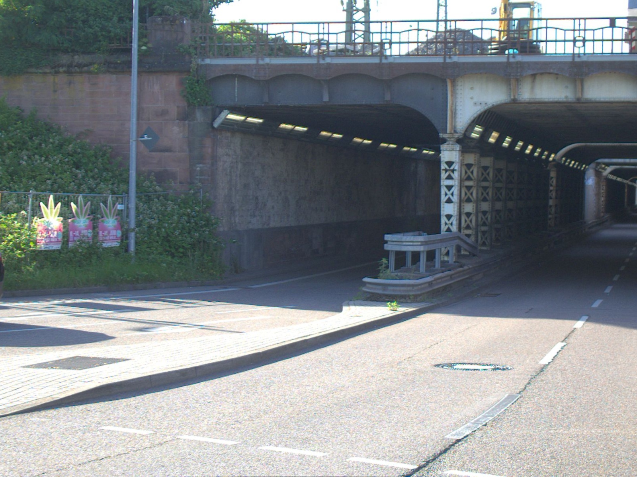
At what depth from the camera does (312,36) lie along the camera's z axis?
34291 millimetres

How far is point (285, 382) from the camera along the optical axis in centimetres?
1328

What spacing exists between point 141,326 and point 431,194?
148 ft

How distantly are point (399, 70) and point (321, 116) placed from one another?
5.44 m

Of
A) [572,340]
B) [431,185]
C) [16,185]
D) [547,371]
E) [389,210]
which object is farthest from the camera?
[431,185]

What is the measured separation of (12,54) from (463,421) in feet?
90.3

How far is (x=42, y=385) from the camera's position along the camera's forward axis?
11.7 metres

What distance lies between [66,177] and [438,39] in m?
9.74

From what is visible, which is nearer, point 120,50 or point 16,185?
point 16,185

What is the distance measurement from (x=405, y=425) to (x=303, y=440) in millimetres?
1199

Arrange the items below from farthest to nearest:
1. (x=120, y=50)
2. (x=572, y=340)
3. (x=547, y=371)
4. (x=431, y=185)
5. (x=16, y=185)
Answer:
(x=431, y=185) > (x=120, y=50) > (x=16, y=185) > (x=572, y=340) > (x=547, y=371)

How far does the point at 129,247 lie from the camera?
3120cm

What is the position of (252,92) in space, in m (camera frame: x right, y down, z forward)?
(-1.73, -3.77, 35.48)

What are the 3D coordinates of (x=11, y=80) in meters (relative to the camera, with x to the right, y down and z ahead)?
(-8.21, -4.21, 36.34)

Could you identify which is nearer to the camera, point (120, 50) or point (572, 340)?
point (572, 340)

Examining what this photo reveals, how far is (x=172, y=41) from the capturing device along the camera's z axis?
35.1m

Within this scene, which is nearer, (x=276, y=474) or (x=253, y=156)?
(x=276, y=474)

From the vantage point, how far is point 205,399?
38.9 feet

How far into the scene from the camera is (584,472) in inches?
345

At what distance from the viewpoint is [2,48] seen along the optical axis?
3587cm

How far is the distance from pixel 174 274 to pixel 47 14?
27.1ft

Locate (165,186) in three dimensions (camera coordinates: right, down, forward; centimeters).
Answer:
(-389, -132, 3462)

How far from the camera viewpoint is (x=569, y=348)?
17820mm
